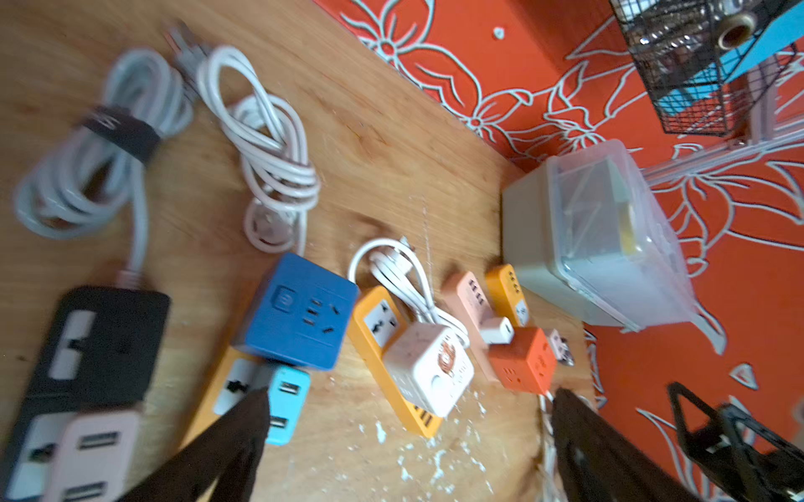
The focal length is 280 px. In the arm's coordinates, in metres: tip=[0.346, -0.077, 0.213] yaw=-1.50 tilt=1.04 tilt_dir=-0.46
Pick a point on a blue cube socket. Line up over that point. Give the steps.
Blue cube socket: pixel (300, 311)
Where the gripper would land: (282, 382)
Offset right in the picture ≈ 0.000 m
Offset up in the picture ≈ 0.040 m
Picture right, in the arm's axes = (cos(yaw), sin(yaw)) = (cos(-1.50), sin(-1.50)) = (0.071, -0.997)
Picture up, in the arm's axes = (-sin(yaw), cos(yaw)) = (0.997, 0.071)
Move = offset right · picture right + offset up · picture up = 0.000 · (0.071, -0.997) + 0.040 · (0.997, 0.071) = (0.040, 0.003) m
New position = tip + move = (0.346, -0.077) + (0.040, 0.003) = (0.386, -0.074) m
Distance to move = √(0.040² + 0.003²) = 0.040 m
Lined up before the move (within 0.02 m)? 0.040 ≥ 0.02, so no
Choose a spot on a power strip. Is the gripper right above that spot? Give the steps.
Power strip: pixel (378, 325)
Where the gripper would land: (282, 382)
Offset right in the picture ≈ 0.107 m
Offset up in the picture ≈ 0.044 m
Picture right, in the arm's axes = (cos(yaw), sin(yaw)) = (cos(-1.50), sin(-1.50)) = (0.071, -0.997)
Picture up, in the arm's axes = (-sin(yaw), cos(yaw)) = (0.997, 0.071)
Move = offset right · picture right + offset up · picture up = 0.107 · (0.071, -0.997) + 0.044 · (0.997, 0.071) = (0.051, -0.104) m
New position = tip + move = (0.346, -0.077) + (0.051, -0.104) = (0.397, -0.181) m
Distance to move = √(0.051² + (-0.104)²) = 0.116 m
Lined up (within 0.02 m)? 0.116 ≥ 0.02, so no
